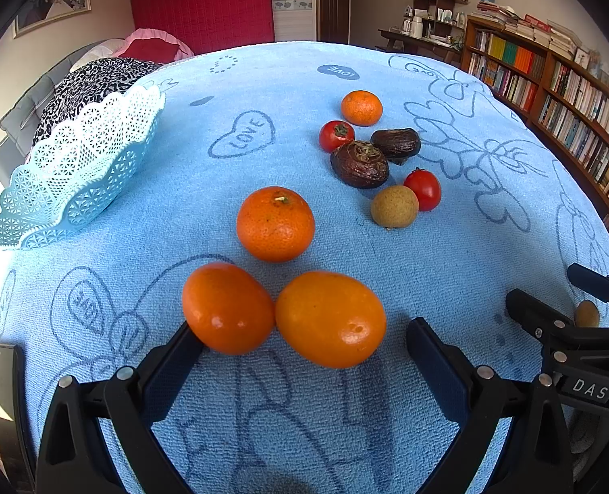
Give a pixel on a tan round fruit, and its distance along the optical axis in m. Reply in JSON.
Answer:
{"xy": [395, 206], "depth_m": 0.128}

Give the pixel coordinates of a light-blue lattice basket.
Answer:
(76,169)

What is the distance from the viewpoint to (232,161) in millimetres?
182

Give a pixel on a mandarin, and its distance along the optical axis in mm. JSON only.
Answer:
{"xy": [275, 223], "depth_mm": 110}

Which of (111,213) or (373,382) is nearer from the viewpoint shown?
(373,382)

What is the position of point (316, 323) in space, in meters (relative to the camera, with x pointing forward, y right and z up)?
(0.084, 0.004, -0.027)

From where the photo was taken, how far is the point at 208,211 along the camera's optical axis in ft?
0.498

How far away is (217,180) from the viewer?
0.169 meters

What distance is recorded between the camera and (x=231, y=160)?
18.3 cm

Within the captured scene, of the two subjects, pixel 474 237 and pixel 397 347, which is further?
pixel 474 237

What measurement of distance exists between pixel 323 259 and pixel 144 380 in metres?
0.102

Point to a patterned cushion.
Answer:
(92, 84)

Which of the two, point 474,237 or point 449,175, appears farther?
point 449,175

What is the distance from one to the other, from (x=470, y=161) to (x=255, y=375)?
247 mm

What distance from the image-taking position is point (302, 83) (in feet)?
0.925

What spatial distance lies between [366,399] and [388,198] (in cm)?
10.3

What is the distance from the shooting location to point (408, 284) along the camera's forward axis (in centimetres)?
12.1

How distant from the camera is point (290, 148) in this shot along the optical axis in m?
0.191

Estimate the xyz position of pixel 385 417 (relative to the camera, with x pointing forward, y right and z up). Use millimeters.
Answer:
(82, 34, -71)

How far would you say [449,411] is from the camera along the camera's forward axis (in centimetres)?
6.0

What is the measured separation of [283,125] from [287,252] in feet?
0.496
